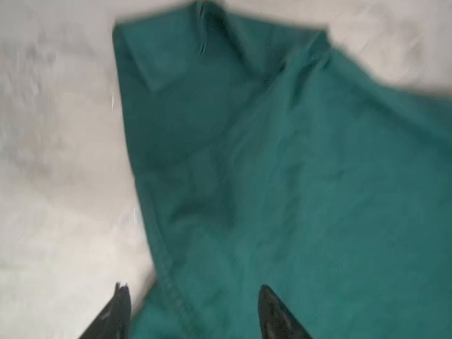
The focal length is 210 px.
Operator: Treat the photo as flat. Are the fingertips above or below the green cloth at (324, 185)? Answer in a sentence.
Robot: In the photo, the fingertips are below the green cloth at (324, 185).
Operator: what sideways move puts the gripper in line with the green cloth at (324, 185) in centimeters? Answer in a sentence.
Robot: The lateral offset of the green cloth at (324, 185) from the gripper fingertips is 12.2 cm right.
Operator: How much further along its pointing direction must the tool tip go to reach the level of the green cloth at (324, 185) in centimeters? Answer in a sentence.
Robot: Ignoring sideways offset, the green cloth at (324, 185) is ahead of the fingertips along the gripper's pointing direction by 10.8 cm.
